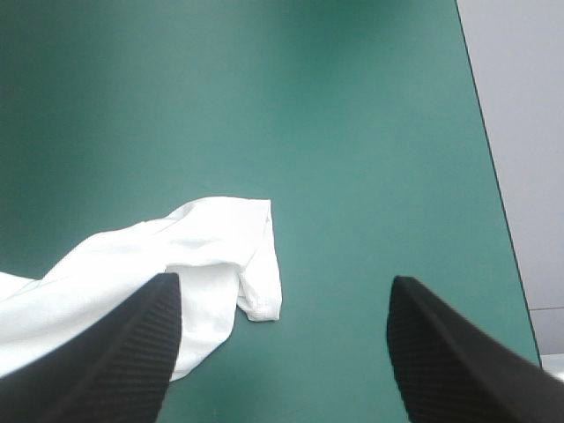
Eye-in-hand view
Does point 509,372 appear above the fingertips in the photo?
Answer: no
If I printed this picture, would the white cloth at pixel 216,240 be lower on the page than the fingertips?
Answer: no
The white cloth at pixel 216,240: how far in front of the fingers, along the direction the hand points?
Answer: 0.215 m
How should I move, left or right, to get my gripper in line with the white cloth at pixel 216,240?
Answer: left
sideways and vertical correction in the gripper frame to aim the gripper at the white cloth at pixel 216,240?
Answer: left 0.055 m, down 0.090 m
